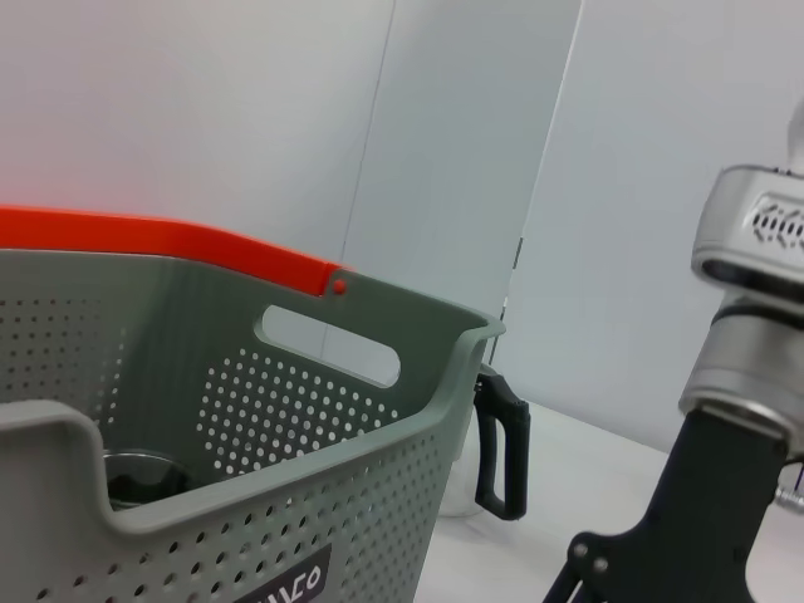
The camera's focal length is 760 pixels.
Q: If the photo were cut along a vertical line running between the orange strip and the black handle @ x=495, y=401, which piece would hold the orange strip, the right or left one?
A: Left.
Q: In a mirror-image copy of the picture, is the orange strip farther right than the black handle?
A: Yes.
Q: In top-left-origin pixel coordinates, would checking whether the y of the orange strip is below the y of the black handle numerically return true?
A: Yes.
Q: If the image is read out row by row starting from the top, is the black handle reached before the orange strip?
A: No.
